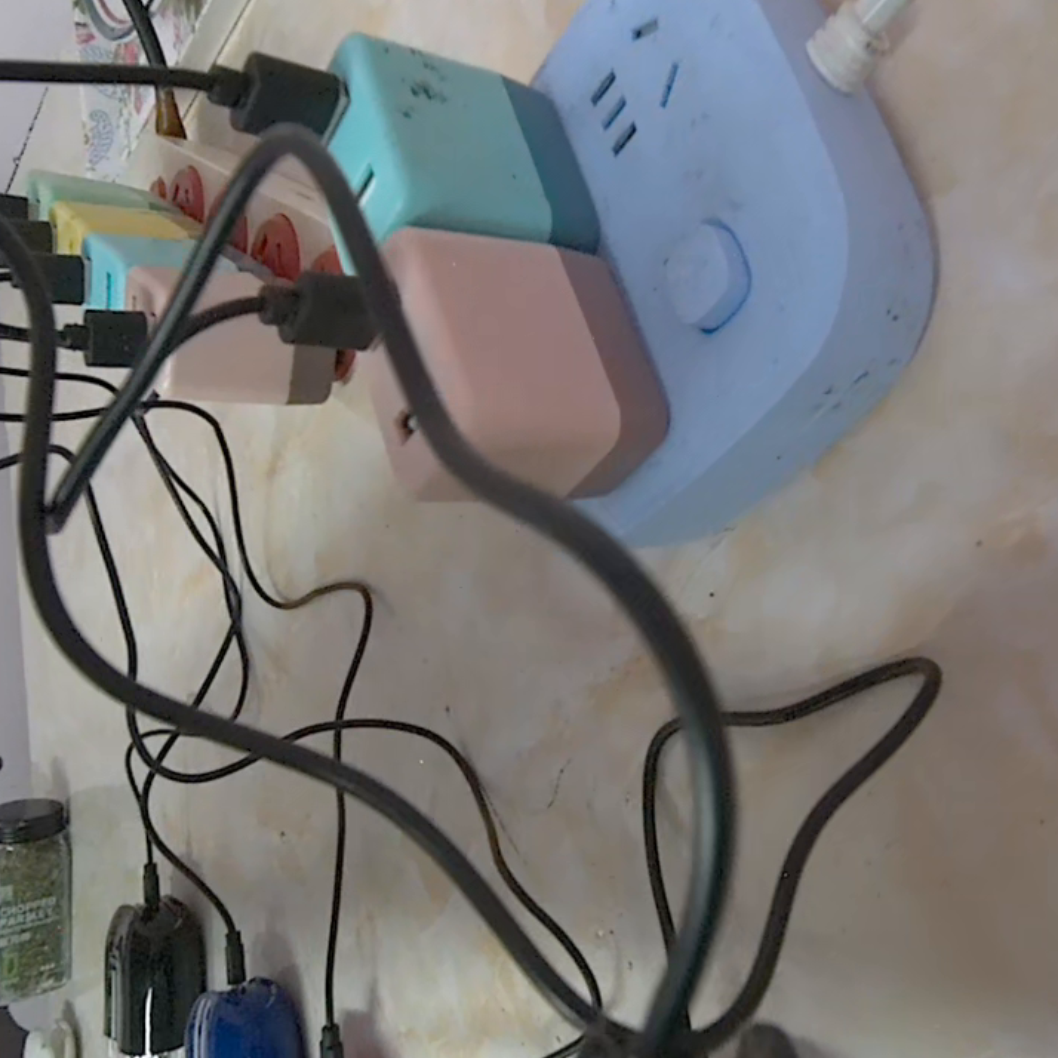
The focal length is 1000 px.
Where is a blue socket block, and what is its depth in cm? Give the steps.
Position in the image: (454, 156)
Endpoints: (333, 132), (570, 151)
Span in pixels = √((570 − 333)² + (151 − 132)²) = 238 px
True span ≈ 4.7 cm
Depth = focal length × true span / span in pixels = 1000 × 4.7 / 238 = 19.7 cm
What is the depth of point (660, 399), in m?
0.189
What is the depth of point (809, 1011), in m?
0.207
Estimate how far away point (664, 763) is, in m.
0.237
